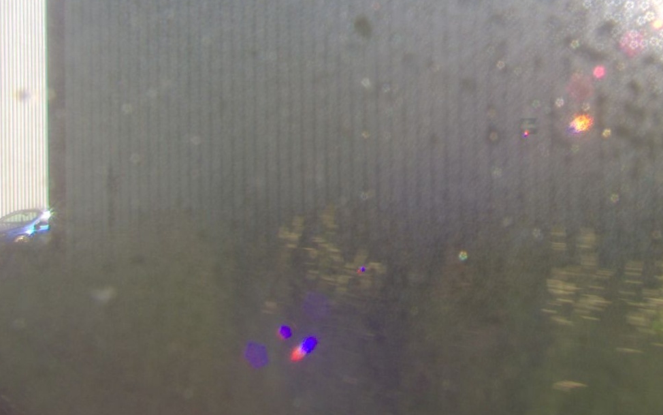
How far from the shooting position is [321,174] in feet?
28.8

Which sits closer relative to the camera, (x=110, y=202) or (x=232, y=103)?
(x=232, y=103)

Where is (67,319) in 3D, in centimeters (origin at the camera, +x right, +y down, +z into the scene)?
(-216, 90, 606)

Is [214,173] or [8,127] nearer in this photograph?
[214,173]

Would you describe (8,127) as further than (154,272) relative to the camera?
Yes

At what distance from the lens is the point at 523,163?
744 cm

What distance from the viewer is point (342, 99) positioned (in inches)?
339

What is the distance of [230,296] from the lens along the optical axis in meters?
4.41

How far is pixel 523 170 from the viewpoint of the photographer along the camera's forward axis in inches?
293

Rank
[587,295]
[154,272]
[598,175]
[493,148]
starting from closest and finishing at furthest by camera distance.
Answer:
[587,295], [154,272], [598,175], [493,148]

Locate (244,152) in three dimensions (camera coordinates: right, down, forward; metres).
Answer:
(-1.14, -0.72, 9.38)

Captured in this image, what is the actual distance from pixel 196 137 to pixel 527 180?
4.78 metres

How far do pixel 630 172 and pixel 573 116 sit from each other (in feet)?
2.86

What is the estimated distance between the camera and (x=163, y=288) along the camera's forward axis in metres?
5.41

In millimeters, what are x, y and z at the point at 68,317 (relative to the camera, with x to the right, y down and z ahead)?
(-2204, 899, 6170)

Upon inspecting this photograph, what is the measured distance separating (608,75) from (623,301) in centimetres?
336

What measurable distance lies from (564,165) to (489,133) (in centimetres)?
96

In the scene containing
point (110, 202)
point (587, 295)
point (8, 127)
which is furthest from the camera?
point (8, 127)

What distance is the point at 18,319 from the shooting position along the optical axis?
7.32 metres

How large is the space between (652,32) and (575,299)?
3609mm

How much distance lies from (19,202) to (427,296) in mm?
25521

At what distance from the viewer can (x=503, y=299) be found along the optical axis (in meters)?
4.76

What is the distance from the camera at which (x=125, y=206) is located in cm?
1043
